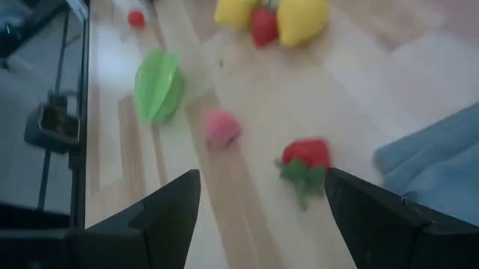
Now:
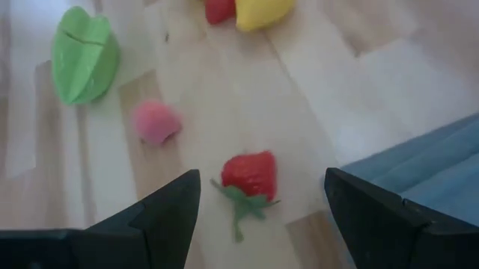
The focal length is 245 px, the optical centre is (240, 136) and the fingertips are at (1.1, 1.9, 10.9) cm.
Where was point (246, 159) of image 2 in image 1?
[302, 144]
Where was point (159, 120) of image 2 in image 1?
[225, 123]
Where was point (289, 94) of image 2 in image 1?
[333, 92]
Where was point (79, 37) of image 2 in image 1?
[156, 72]
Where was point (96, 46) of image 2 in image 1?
[168, 76]
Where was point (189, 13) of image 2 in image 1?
[238, 41]
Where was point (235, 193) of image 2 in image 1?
[296, 171]
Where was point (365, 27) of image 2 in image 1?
[392, 26]
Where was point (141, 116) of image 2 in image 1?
[209, 123]
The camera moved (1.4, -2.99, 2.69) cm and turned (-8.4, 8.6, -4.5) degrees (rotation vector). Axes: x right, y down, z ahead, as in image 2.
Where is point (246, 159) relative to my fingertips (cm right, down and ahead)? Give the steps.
Match in image 1: (302, 144)
Lens distortion: small
With the camera's turn undone = (302, 144) rotated by (8.4, -8.6, 4.5) degrees = (265, 112)
Parallax in y = 112 - 159 = -47 px
Pixels from centre = 112 - 136 = -24 px
Depth = (focal length × move down - pixels from centre × move ahead) / parallax = (245 × (-2.99) - (-24) × 2.69) / (-47) = (-732.55 - (-64.56)) / (-47) = -667.99 / (-47) = 14.2 cm
Right of the camera = (x - centre x) × depth / focal length = (246 - 240) × 14.2 / 245 = 0.3 cm
Down from the camera = (y - centre y) × depth / focal length = (159 - 136) × 14.2 / 245 = 1.3 cm
Offset = (right, down, depth) - fingertips = (0.3, 1.3, 14.2) - (1.1, 1.9, 10.9) = (-0.8, -0.6, 3.3) cm
Between the fingers? no
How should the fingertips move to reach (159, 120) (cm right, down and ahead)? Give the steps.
Match in image 1: (225, 123)
Lens distortion: small
With the camera's turn undone = (225, 123) rotated by (8.4, -8.6, 4.5) degrees = (189, 83)
Parallax in y = 83 - 120 = -37 px
Pixels from centre = 83 - 136 = -53 px
Depth = (focal length × move down - pixels from centre × move ahead) / parallax = (245 × (-2.99) - (-53) × 2.69) / (-37) = (-732.55 - (-142.57)) / (-37) = -589.98 / (-37) = 15.9 cm
Right of the camera = (x - centre x) × depth / focal length = (159 - 240) × 15.9 / 245 = -5.3 cm
Down from the camera = (y - centre y) × depth / focal length = (120 - 136) × 15.9 / 245 = -1.0 cm
Offset = (right, down, depth) - fingertips = (-5.3, -1.0, 15.9) - (1.1, 1.9, 10.9) = (-6.4, -2.9, 5.0) cm
Between the fingers? no
